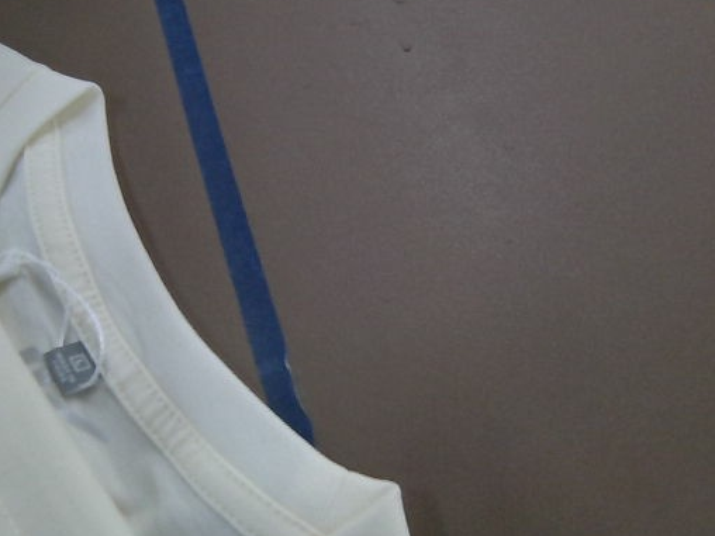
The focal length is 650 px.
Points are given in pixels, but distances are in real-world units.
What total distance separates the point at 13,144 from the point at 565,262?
18.4 cm

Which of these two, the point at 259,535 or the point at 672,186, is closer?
the point at 259,535

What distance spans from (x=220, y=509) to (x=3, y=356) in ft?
0.25

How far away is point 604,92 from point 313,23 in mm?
102

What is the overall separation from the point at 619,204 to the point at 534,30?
7.0 centimetres

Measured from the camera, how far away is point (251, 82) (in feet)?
0.74

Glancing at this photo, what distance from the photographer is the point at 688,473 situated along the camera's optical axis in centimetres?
16.8

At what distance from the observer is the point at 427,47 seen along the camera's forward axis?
22.6 centimetres

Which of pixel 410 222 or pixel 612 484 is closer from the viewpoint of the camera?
pixel 612 484

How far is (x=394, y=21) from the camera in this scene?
0.23 meters

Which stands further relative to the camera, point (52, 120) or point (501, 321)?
point (52, 120)

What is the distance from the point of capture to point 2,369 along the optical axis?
0.18m

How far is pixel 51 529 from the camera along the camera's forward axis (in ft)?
0.54

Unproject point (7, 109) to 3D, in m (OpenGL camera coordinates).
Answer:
(-0.122, 0.056, -0.225)

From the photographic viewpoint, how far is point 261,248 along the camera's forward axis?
0.661ft

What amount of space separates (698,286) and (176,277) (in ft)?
0.50

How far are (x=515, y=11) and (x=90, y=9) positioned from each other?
0.509 ft

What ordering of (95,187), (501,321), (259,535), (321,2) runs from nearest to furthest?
(259,535) < (501,321) < (95,187) < (321,2)

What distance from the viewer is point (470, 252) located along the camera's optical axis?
0.20 metres

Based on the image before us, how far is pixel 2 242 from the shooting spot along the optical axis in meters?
0.20

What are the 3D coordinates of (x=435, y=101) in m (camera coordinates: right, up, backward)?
(0.026, 0.055, -0.217)

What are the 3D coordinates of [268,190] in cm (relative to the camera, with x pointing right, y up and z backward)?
(-2.9, 2.5, -20.9)

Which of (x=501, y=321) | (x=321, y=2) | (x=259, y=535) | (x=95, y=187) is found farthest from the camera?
(x=321, y=2)
